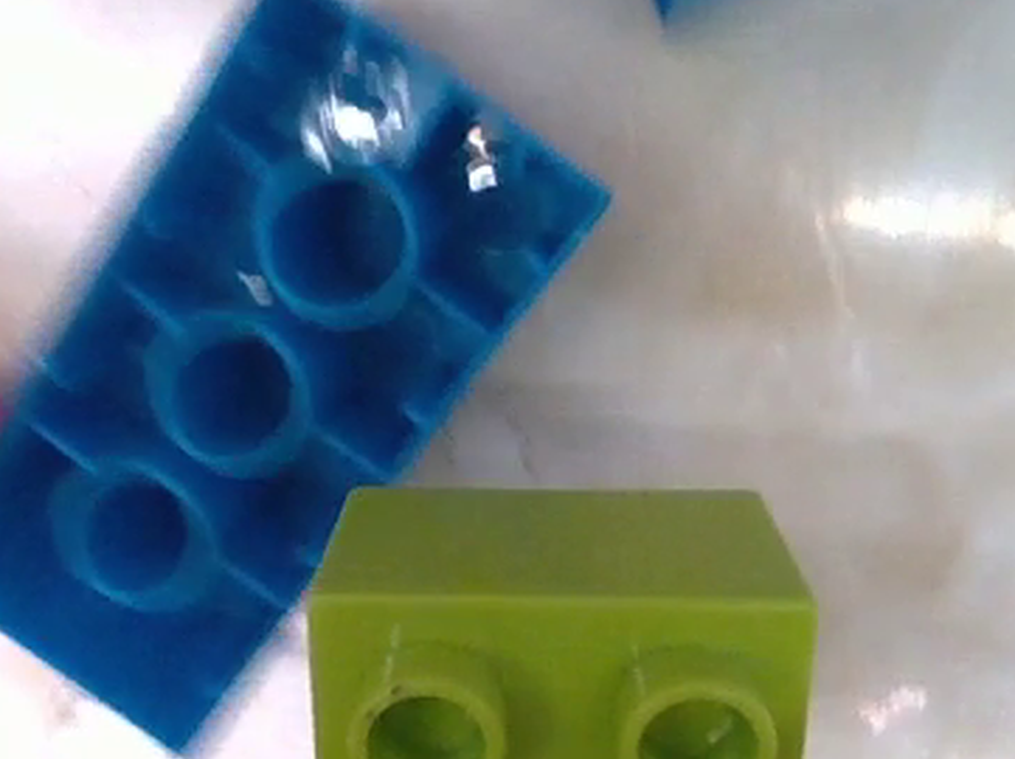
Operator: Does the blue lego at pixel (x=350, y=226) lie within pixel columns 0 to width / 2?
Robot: yes
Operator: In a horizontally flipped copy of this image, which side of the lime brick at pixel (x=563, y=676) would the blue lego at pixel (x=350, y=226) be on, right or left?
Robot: right
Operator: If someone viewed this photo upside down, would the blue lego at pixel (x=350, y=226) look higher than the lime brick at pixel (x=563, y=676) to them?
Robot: no
